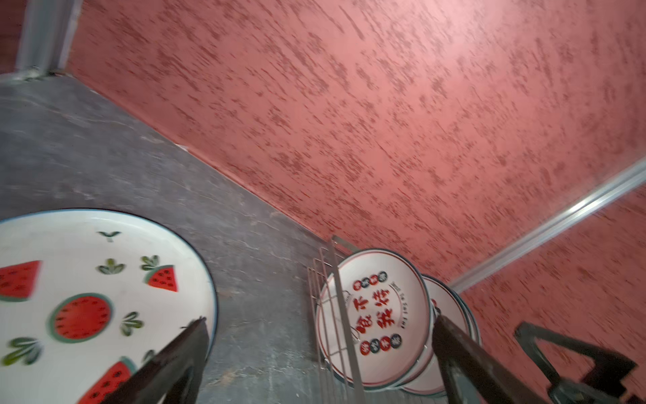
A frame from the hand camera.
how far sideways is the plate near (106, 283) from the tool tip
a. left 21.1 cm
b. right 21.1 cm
a
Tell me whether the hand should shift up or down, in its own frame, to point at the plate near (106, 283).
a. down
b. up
a
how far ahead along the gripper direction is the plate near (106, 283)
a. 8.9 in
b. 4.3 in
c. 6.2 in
b
